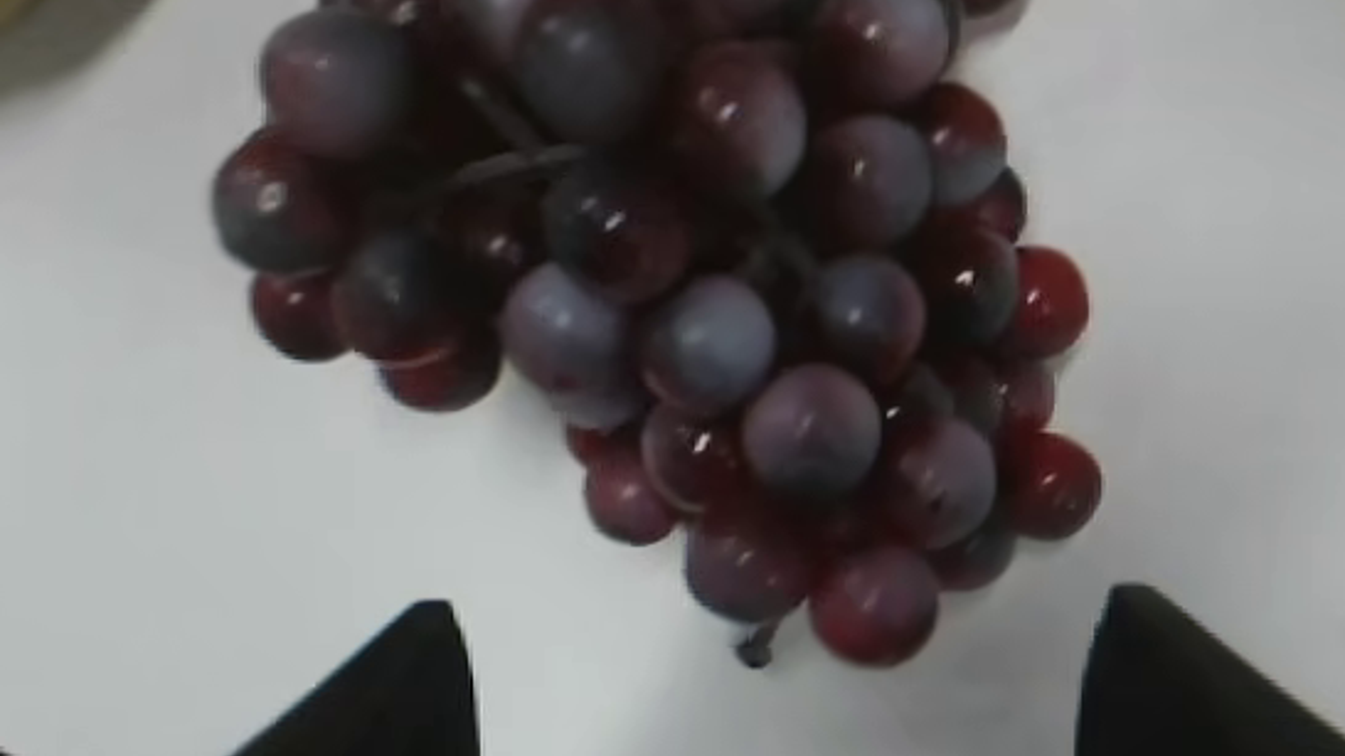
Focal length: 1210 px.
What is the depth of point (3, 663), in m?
0.229
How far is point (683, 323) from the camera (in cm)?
14.4
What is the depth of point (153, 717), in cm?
22.9
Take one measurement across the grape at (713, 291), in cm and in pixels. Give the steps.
Real span ≈ 10.6 cm
Opposite edges: (288, 358), (1018, 243)
Span in the image = √((1018 - 288)² + (358 - 243)²) = 739 px
